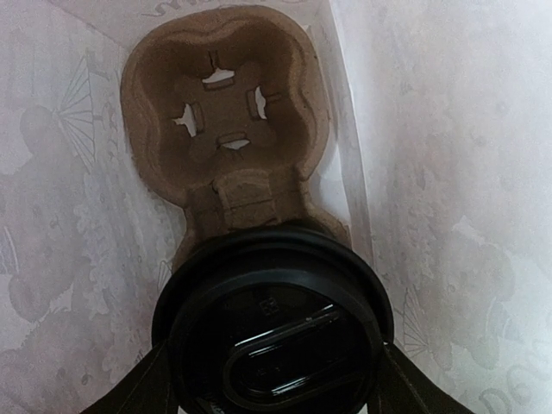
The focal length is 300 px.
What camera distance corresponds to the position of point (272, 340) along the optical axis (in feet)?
0.27

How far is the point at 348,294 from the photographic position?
0.08 meters

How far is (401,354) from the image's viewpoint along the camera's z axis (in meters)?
0.08

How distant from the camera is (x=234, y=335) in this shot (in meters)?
0.08

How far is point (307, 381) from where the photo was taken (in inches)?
3.38

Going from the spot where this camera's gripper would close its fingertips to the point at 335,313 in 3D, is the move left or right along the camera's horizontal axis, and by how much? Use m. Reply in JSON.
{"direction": "right", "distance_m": 0.018}

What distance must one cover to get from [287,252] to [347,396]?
0.182 feet

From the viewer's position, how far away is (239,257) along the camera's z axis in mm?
87

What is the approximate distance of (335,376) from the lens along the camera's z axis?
0.09m

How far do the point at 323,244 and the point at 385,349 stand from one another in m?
0.04

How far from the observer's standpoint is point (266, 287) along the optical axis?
0.08m

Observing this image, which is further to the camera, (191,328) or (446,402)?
(191,328)

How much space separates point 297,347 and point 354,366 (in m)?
0.02

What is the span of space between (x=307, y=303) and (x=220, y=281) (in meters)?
0.03

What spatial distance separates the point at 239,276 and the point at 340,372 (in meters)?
0.05

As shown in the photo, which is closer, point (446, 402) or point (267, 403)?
point (446, 402)

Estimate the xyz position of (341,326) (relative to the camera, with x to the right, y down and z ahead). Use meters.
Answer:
(0.022, 0.036, 0.082)

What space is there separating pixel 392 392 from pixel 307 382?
2.9 cm

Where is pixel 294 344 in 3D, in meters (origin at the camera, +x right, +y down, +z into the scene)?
(0.008, 0.042, 0.084)

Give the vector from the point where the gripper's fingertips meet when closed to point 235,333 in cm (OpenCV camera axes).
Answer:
(-1.1, -1.4, -1.1)

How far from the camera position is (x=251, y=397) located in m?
0.09

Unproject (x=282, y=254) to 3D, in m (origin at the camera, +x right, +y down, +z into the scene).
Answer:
(0.004, 0.014, 0.086)

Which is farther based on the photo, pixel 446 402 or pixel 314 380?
pixel 314 380

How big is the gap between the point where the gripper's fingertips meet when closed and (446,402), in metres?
0.06
